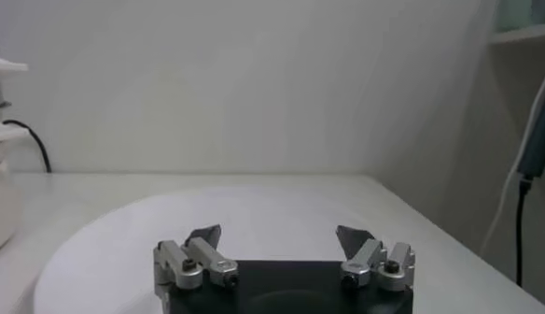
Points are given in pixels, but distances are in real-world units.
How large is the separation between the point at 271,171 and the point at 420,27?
0.379 m

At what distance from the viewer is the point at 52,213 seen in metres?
0.402

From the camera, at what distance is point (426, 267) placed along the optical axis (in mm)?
320

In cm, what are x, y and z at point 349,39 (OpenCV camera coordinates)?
(13.8, -21.0, 55.1)

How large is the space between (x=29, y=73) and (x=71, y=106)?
0.088 metres

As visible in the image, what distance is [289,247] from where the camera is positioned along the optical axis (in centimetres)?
34.6

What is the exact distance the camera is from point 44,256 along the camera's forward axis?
1.005 ft

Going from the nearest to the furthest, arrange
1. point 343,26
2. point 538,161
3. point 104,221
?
point 104,221 → point 538,161 → point 343,26

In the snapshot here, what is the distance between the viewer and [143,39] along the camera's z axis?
0.532m

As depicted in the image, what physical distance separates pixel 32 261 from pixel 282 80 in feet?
1.452

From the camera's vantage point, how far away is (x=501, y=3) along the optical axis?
55.5 centimetres

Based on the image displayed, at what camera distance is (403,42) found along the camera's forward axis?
559mm

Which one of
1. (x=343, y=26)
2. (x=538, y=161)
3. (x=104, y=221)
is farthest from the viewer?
(x=343, y=26)

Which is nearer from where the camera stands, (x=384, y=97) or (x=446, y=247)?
(x=446, y=247)

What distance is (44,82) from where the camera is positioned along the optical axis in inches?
21.00

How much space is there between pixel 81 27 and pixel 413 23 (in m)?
0.587

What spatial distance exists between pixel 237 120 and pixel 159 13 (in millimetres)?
228

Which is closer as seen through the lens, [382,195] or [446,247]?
[446,247]

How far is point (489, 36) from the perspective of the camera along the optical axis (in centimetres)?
57.1

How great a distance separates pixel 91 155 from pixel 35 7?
0.876 ft

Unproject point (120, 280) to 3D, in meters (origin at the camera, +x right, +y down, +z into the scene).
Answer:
(-0.134, 0.109, 0.265)

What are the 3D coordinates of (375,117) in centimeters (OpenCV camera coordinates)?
(19.9, -7.7, 59.5)

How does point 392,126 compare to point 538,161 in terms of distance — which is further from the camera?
point 392,126
